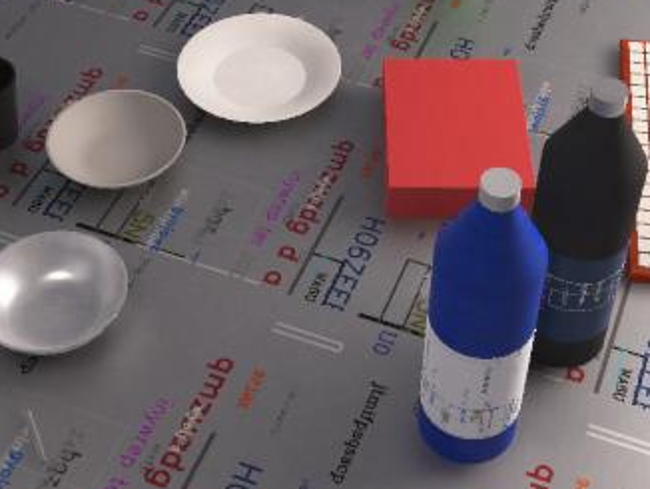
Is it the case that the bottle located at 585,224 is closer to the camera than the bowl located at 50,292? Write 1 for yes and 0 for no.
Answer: 1
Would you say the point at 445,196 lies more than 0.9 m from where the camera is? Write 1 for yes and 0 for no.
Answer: 1
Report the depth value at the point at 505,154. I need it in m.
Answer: About 1.32 m.
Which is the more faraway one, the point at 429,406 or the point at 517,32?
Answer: the point at 517,32
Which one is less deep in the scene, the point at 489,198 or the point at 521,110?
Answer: The point at 489,198.
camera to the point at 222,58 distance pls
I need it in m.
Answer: Looks like 1.48 m.
